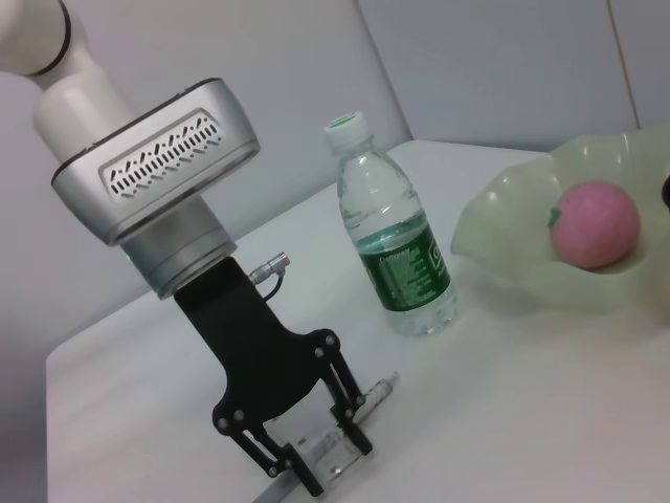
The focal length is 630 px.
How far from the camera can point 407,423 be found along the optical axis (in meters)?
0.42

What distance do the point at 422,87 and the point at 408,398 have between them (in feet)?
1.78

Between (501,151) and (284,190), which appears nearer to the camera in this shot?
(501,151)

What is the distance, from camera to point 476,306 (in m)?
0.50

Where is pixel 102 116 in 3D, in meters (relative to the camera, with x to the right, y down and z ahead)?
(-0.127, -0.072, 0.339)

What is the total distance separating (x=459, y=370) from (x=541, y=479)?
0.12 metres

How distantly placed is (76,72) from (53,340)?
563mm

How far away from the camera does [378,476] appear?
387 millimetres

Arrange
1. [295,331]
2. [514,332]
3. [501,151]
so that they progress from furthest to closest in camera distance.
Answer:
[501,151] → [295,331] → [514,332]

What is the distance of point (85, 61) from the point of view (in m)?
0.35

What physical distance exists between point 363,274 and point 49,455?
333mm

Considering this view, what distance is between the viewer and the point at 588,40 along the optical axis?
0.60 metres

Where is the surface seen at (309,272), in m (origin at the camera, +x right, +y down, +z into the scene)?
(-0.035, 0.021, 0.689)

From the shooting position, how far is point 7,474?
827 millimetres

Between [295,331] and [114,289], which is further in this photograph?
[114,289]

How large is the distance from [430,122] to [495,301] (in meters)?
0.46

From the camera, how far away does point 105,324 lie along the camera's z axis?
813 mm

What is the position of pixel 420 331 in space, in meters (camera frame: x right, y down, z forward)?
(0.061, 0.061, 0.494)

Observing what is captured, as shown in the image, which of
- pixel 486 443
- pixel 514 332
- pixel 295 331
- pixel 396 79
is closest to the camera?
pixel 486 443

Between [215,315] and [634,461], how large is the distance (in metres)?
0.23

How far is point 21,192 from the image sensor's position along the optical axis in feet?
2.51

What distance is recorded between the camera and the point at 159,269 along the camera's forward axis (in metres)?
0.35

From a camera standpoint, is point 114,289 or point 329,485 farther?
point 114,289
